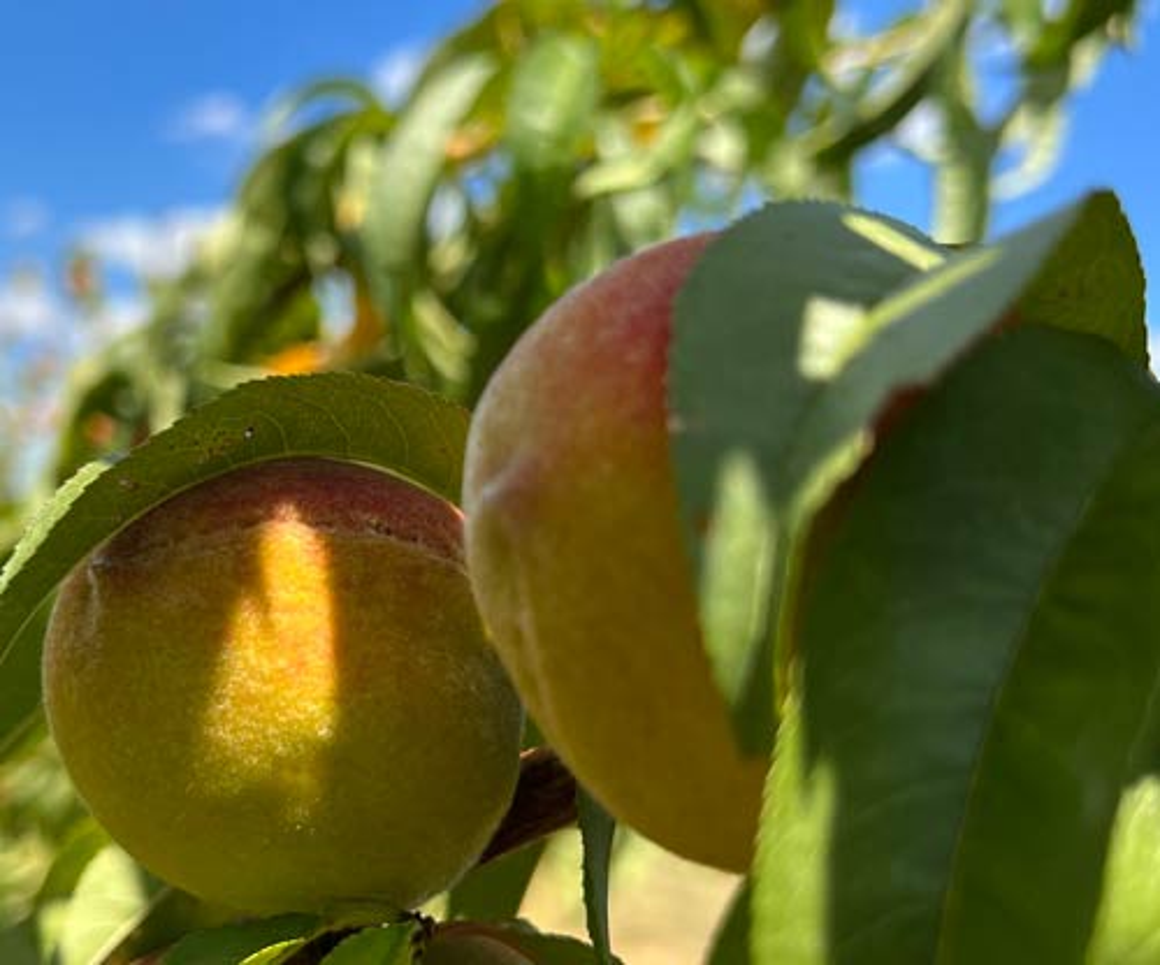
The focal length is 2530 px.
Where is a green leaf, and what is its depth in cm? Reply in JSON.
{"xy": [831, 386], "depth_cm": 24.0}
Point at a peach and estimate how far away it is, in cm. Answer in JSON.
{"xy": [604, 564], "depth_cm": 27.3}
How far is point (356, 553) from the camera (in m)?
0.366
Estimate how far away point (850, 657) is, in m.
0.258
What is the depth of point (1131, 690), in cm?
27.2
